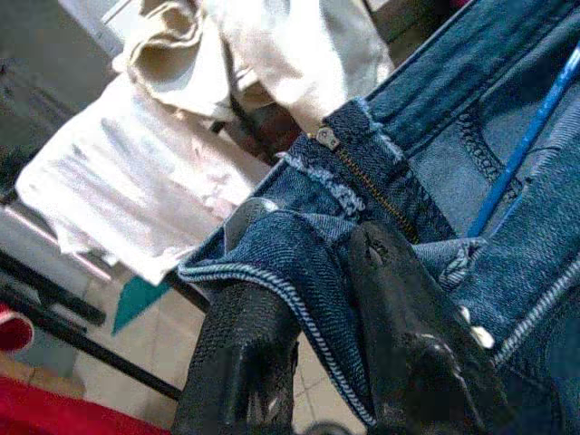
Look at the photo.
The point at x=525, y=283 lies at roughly 7.9 cm from the camera.
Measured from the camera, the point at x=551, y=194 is 8.6 cm away.
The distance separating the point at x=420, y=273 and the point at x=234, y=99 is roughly 28.9 cm.
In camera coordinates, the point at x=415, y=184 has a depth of 14.6 cm.
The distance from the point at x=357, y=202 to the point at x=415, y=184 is 2.7 cm.
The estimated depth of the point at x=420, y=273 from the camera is 6.8 cm.
